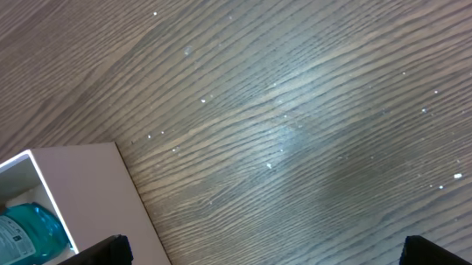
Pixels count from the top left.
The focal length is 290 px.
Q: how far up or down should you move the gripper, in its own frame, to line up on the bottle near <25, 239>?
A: Move the gripper 15.0 cm down.
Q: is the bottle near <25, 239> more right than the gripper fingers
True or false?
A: false
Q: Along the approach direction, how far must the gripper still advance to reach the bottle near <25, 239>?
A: 16.7 cm in the pointing direction.
